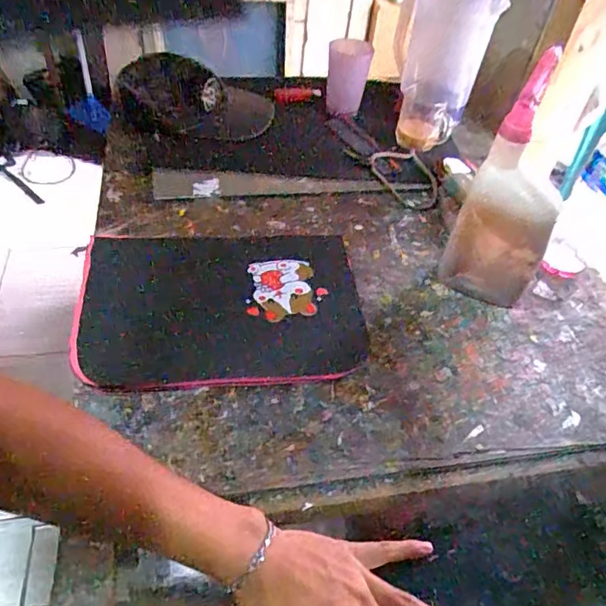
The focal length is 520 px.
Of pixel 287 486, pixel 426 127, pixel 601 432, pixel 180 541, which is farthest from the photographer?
pixel 426 127

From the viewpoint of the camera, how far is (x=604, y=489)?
0.478m

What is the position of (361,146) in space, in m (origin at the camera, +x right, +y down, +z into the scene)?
(0.099, -0.267, 0.891)

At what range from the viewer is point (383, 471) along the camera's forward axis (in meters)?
0.470

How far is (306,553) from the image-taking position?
1.230 feet

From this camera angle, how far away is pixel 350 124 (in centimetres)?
88.6

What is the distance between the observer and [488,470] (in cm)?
47.8

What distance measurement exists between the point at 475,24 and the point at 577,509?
2.202ft

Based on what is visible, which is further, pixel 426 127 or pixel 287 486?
pixel 426 127

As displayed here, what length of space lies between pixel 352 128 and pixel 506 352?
49.4cm

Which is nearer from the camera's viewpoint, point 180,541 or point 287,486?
point 180,541

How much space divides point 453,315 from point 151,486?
0.392 m

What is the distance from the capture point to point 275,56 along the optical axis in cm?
193.4

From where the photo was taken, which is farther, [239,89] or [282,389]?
[239,89]

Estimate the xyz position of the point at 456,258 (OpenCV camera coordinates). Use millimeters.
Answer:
(178, -52, 607)

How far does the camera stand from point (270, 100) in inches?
34.58

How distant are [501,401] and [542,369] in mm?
67

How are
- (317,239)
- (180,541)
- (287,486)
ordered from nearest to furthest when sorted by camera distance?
(180,541), (287,486), (317,239)

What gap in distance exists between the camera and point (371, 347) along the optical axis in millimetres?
561

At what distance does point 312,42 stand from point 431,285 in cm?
165.4

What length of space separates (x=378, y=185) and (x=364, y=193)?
0.091 feet

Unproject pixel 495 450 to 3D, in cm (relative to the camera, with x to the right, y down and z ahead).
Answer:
(18.1, 13.9, 49.2)

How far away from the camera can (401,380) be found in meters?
0.540
